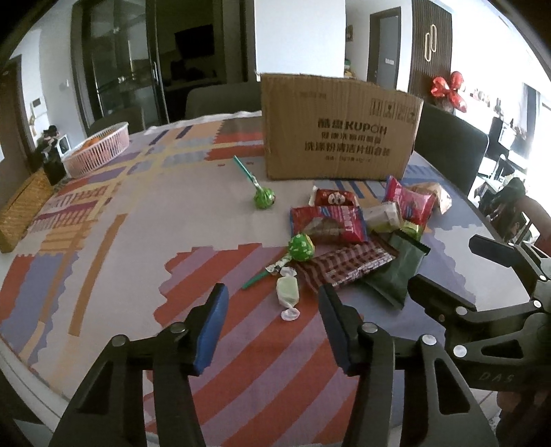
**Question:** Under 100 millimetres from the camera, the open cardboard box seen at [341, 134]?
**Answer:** no

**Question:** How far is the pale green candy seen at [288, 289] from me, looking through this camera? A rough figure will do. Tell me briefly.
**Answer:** I'd estimate 169 millimetres.

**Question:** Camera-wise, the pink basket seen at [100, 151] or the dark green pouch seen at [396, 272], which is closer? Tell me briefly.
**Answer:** The dark green pouch is nearer.

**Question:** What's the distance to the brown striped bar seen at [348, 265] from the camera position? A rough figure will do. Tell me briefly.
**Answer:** Roughly 178 millimetres from the viewpoint.

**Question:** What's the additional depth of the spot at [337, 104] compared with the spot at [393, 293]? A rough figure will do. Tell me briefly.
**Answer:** Approximately 55 millimetres.

